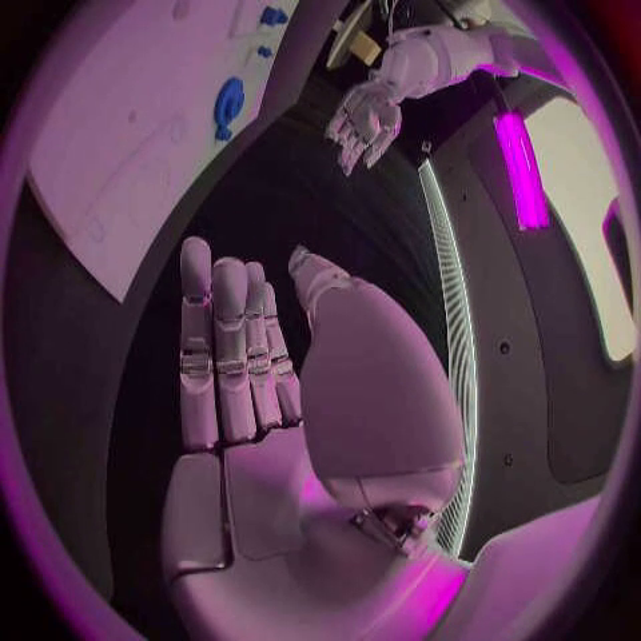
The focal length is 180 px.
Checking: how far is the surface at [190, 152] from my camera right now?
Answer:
15.8 cm
